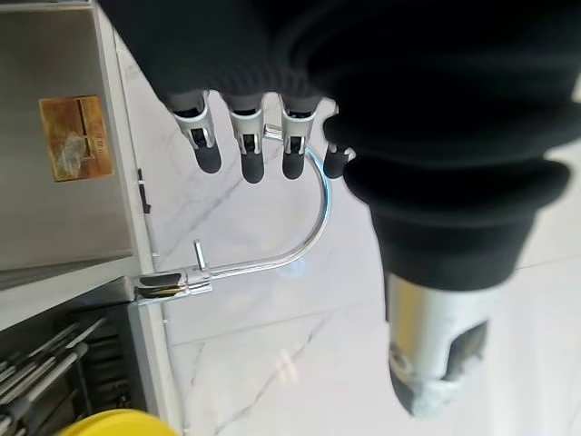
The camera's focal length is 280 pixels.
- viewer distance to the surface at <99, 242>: 15 inches.
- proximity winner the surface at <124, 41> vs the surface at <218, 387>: The surface at <124, 41>.
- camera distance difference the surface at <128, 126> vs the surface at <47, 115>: 5 inches.
